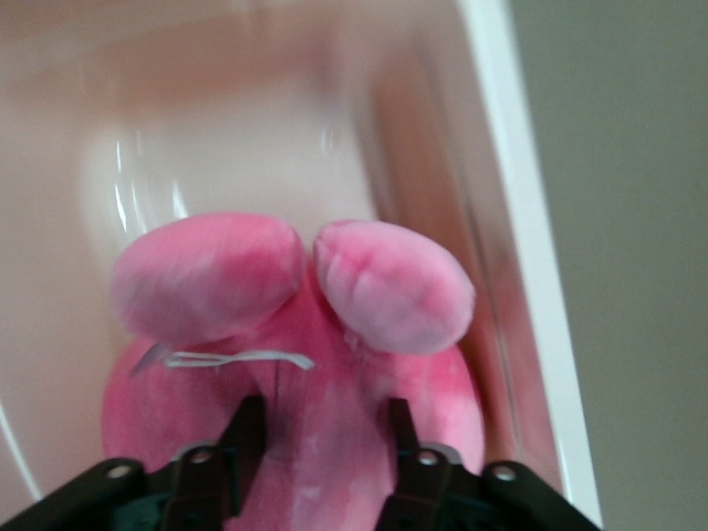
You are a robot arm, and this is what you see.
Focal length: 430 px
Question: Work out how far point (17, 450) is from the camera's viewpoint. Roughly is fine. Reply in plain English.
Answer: The estimated depth of point (17, 450) from the camera is 0.23 m.

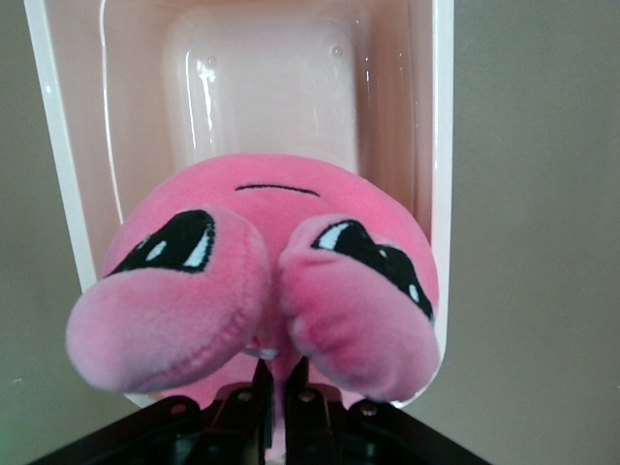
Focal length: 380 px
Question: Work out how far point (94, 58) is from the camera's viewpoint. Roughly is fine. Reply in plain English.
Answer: The estimated depth of point (94, 58) from the camera is 0.24 m.

